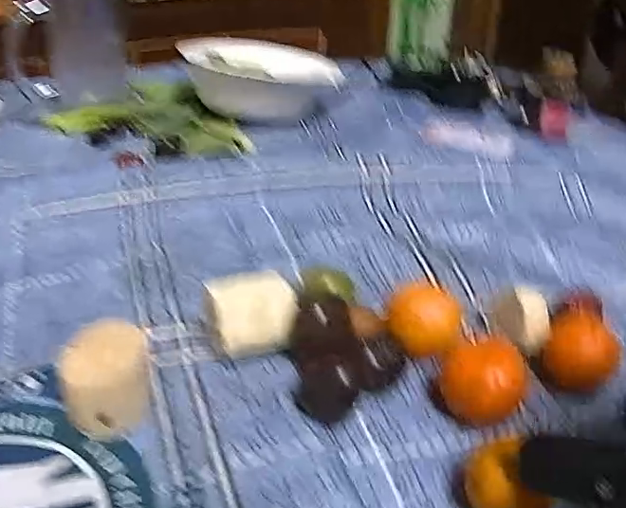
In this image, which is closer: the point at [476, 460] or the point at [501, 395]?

point at [476, 460]

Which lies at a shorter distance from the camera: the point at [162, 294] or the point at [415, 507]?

point at [415, 507]

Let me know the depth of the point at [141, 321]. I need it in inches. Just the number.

10.5

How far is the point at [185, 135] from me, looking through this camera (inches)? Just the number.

19.3

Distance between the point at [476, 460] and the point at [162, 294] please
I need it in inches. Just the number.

6.9

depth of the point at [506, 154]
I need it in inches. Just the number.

20.4

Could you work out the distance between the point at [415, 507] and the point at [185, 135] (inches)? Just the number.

15.3

